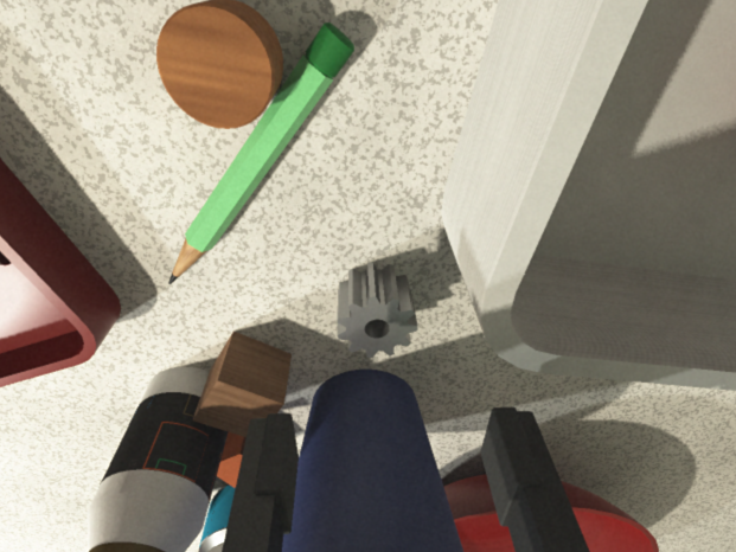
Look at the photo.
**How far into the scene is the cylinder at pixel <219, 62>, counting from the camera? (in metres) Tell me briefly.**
Estimated at 0.112 metres.

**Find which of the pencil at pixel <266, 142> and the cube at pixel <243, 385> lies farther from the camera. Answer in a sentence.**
The cube lies farther out.

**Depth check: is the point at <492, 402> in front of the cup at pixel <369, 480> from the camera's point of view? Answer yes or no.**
No.

